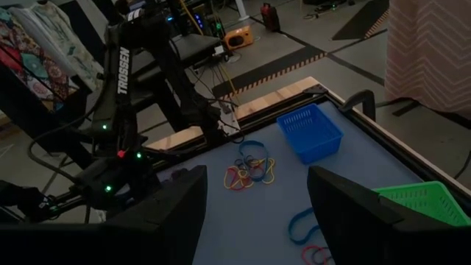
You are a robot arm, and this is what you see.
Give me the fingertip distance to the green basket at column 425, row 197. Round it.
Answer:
About 42 cm.
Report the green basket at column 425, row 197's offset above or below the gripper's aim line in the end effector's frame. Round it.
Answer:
18 cm down.
